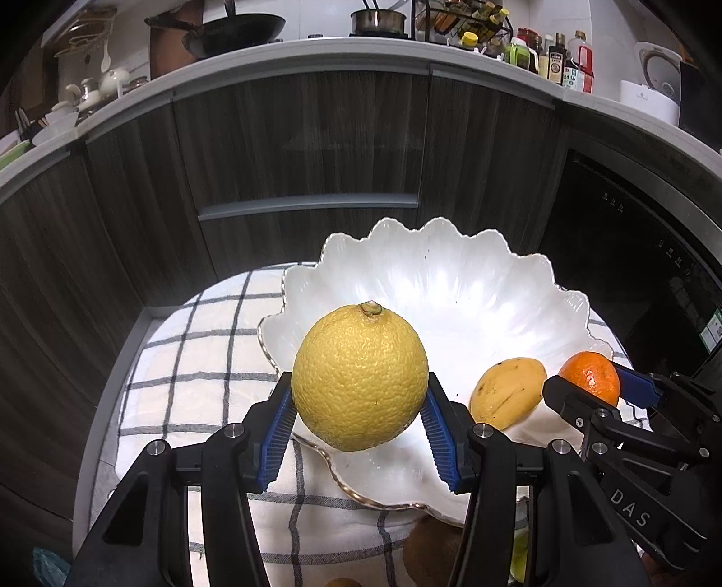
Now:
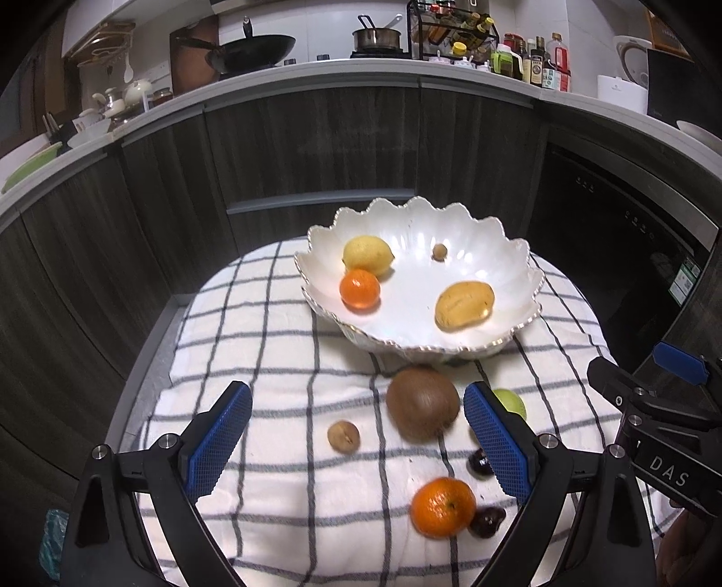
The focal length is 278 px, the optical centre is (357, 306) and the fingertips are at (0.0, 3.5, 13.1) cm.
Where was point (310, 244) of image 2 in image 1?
[284, 293]
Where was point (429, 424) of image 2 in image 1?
out of view
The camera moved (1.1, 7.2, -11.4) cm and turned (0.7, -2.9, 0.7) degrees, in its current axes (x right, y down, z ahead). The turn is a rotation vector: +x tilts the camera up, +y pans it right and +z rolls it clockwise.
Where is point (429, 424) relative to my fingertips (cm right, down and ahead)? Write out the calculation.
Match in image 1: out of view, so can't triangulate
Estimated depth: about 19.0 cm
Right of the camera: about 5.4 cm
Down from the camera: about 8.8 cm
Offset = (right, down, depth) - fingertips = (5.4, 8.8, 19.0) - (0.0, 3.5, 13.1) = (5.4, 5.3, 5.9) cm
If I closed now, would that point be between the fingertips? no
